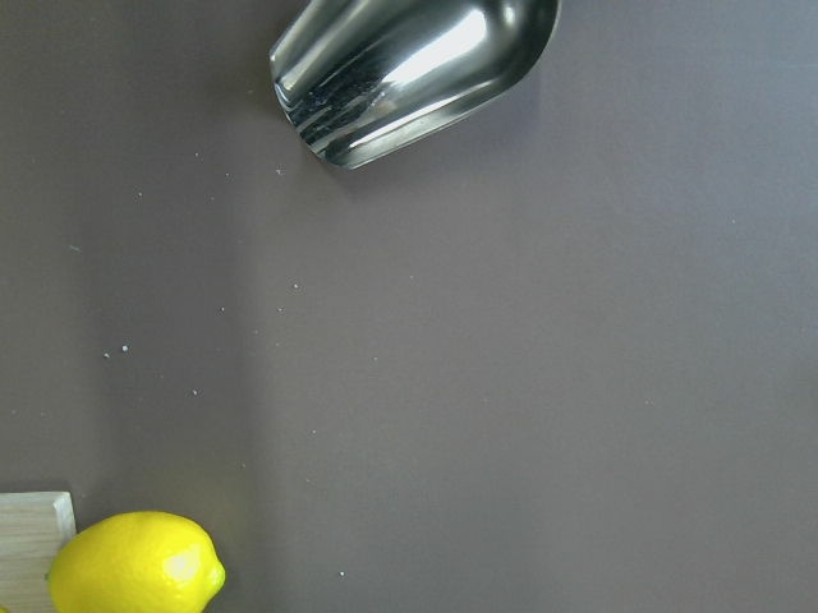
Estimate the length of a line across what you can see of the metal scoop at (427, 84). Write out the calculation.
Real size ≈ 11.9 cm
Edge pixels: (274, 84), (511, 84)
Size in pixels = 511 − 274 = 237 px
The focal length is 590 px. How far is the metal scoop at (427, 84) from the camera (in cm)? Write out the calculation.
Distance from the camera = focal length × real size / size in pixels = 590 × 11.9 / 237 = 29.6 cm
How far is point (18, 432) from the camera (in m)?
0.339
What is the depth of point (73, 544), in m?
0.311
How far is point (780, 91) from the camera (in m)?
0.328
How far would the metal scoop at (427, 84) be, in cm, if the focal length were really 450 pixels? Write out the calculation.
Distance from the camera = focal length × real size / size in pixels = 450 × 11.9 / 237 = 22.6 cm
